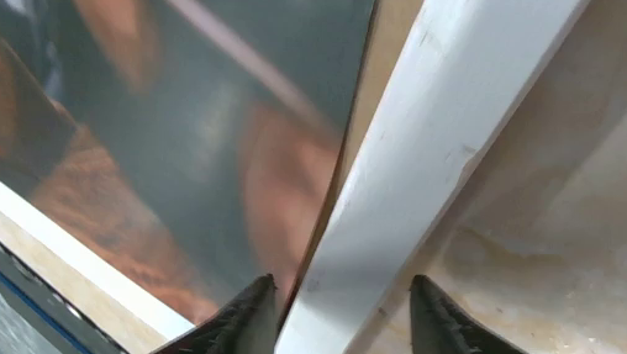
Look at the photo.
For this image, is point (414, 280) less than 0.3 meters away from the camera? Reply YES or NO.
YES
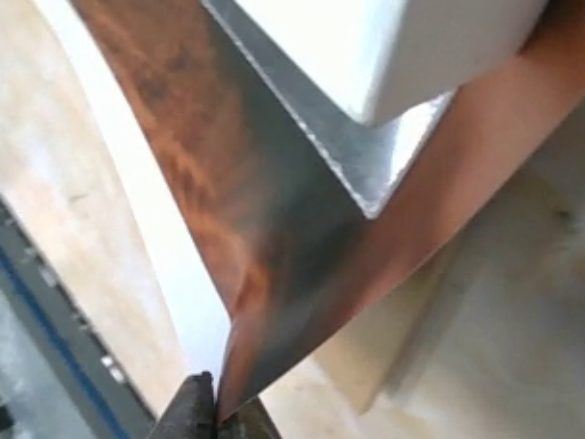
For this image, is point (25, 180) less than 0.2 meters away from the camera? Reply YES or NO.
NO
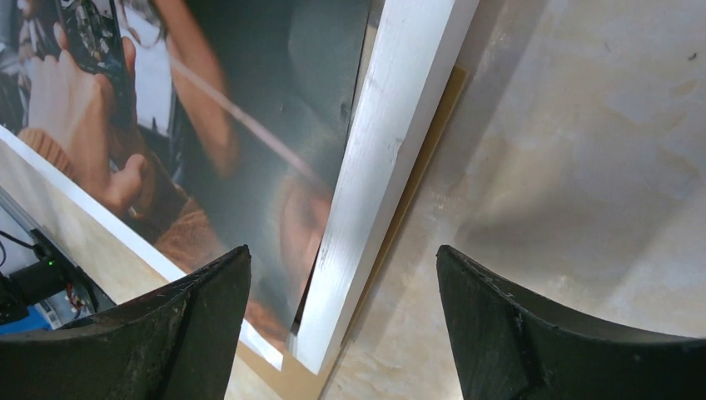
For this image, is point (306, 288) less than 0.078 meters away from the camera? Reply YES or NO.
NO
